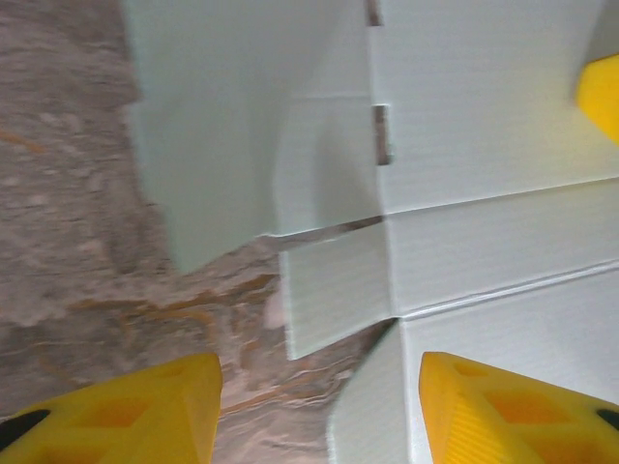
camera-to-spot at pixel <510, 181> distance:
150 millimetres
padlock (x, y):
Not in the image
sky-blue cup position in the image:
Not in frame
